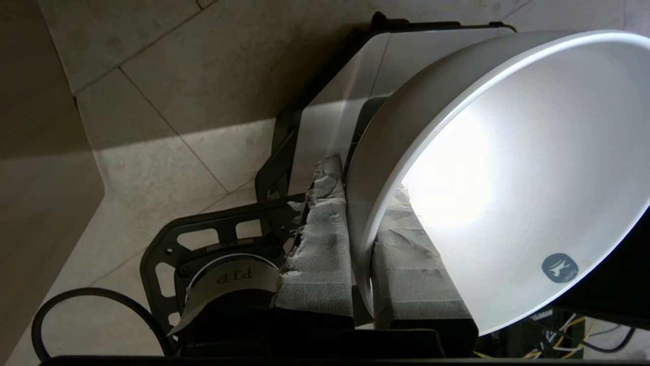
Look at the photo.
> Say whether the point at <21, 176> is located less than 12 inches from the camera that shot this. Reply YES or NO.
NO
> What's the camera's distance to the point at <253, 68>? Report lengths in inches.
I'd estimate 26.0 inches.
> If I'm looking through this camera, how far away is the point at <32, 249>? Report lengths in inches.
Estimated at 15.6 inches.
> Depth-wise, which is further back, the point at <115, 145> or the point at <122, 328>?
The point at <122, 328>, I'd say.
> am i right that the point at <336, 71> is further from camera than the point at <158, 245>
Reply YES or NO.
YES
